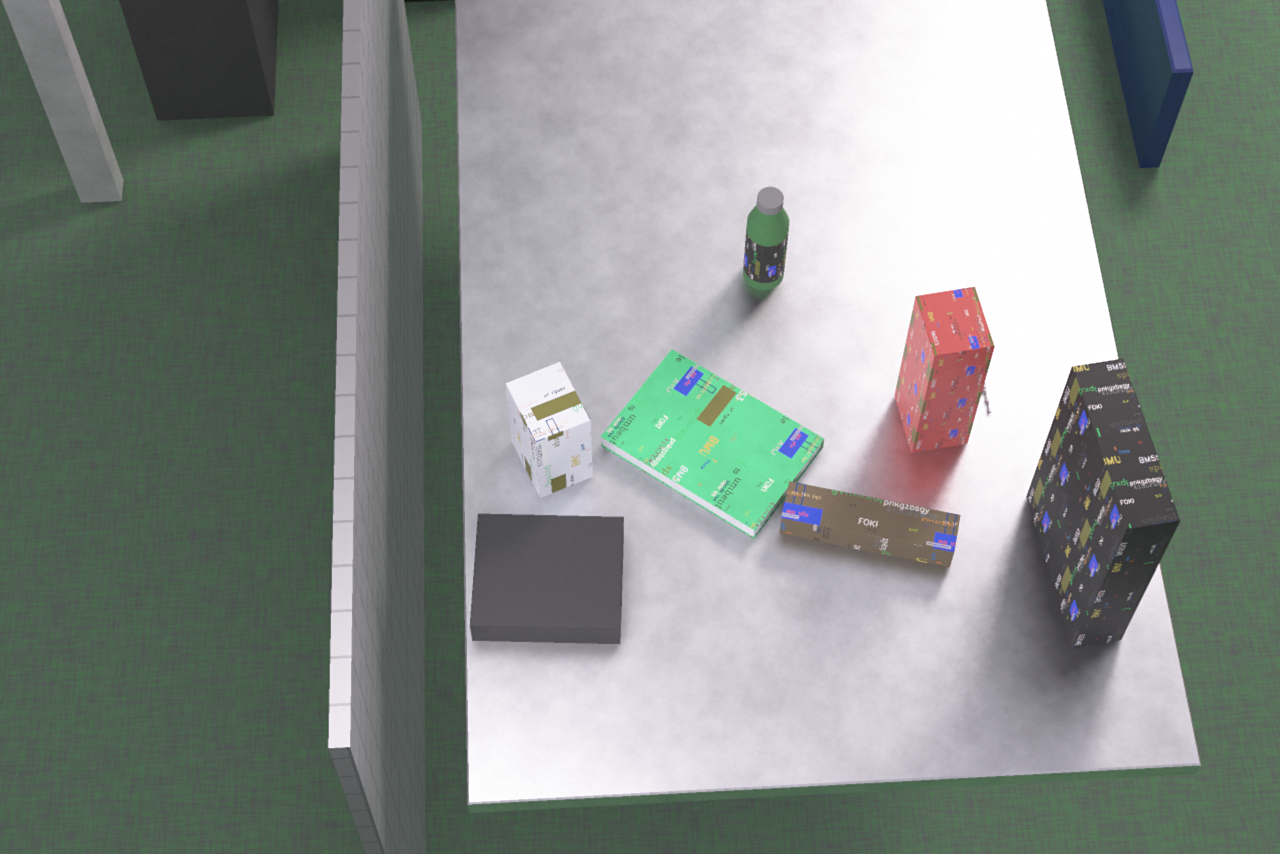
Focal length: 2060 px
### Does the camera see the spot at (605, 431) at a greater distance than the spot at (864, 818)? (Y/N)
N.

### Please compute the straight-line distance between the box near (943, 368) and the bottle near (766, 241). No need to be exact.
Around 0.3 m.

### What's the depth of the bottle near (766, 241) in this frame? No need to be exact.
Around 2.3 m.

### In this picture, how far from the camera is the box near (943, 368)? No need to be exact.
Around 2.2 m.

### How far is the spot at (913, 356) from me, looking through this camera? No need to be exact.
Around 2.2 m.

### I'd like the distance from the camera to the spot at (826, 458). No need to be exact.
Around 2.3 m.

